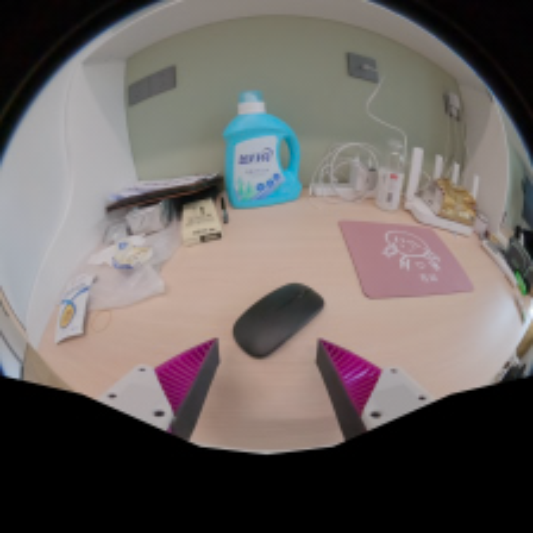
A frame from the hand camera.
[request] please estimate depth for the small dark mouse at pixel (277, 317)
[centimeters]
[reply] Roughly 21.3 centimeters.
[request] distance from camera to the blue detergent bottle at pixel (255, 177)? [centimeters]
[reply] Roughly 42.3 centimeters.
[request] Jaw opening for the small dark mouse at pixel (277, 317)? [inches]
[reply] Roughly 2.0 inches.
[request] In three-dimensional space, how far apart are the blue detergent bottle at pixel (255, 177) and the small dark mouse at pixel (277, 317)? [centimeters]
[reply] Roughly 32.5 centimeters.
